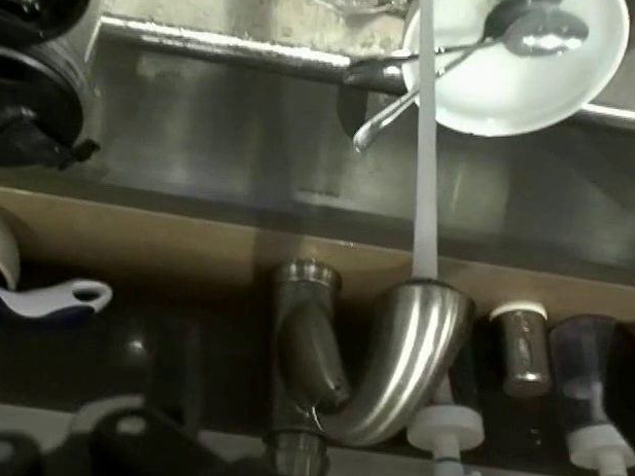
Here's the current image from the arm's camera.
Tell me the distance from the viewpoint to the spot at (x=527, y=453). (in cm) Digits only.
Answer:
66.6
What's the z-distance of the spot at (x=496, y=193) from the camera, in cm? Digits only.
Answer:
67.8
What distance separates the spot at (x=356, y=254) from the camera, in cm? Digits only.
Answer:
61.6
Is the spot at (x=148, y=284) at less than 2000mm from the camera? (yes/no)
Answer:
yes
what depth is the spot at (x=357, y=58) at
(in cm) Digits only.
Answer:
69.9
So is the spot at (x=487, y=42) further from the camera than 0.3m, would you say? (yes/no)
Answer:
yes
